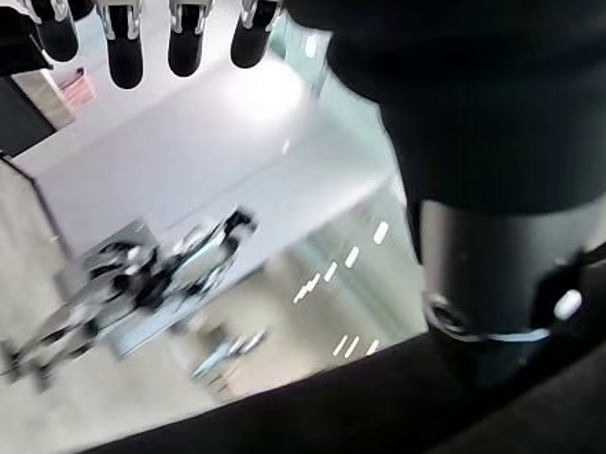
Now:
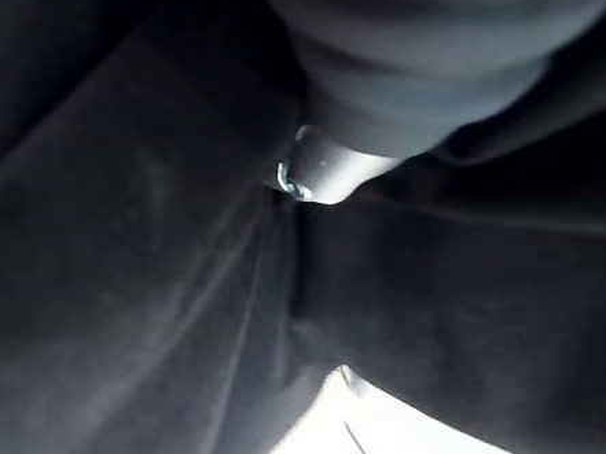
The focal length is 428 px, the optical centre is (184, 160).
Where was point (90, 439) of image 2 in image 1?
out of view
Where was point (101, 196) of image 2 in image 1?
out of view
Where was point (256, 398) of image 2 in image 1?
out of view
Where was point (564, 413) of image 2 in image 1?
out of view
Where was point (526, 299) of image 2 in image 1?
out of view
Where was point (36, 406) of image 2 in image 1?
out of view
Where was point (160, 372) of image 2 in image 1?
out of view
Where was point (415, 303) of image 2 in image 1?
out of view
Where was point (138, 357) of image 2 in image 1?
out of view
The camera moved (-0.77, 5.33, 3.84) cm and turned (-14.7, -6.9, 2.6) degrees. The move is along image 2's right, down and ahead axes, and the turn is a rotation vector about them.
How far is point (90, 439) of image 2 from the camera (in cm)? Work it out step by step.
Same point in image 1: out of view, so can't triangulate
Depth ≈ 6.5 cm
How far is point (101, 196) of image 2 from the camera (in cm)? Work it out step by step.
Same point in image 1: out of view, so can't triangulate
Depth ≈ 6.7 cm
